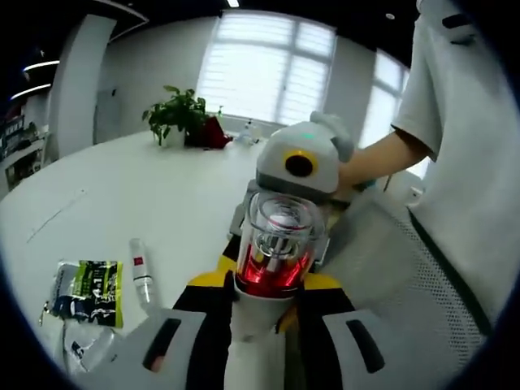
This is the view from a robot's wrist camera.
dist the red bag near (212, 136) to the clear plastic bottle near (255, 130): 64.2 centimeters
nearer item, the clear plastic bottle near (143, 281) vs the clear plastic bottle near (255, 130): the clear plastic bottle near (143, 281)
